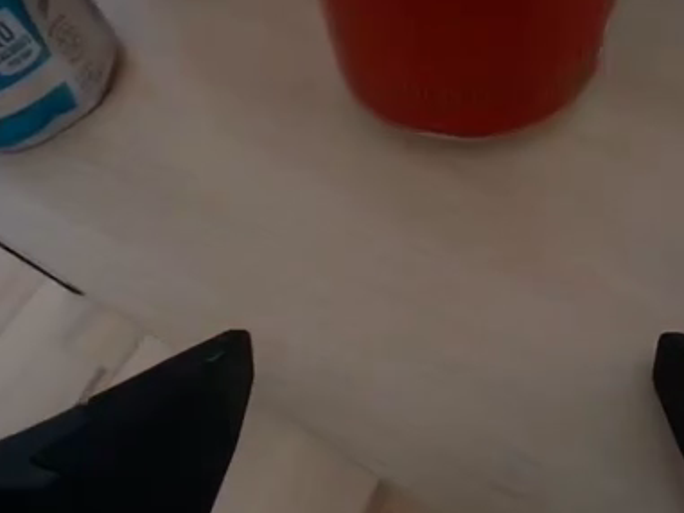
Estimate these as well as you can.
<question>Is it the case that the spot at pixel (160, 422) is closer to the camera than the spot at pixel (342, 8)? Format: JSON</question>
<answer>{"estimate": true}</answer>
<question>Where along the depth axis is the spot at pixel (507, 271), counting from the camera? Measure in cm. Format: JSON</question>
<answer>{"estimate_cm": 11.9}</answer>
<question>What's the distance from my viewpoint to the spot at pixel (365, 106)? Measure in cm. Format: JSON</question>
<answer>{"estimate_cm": 14.0}</answer>
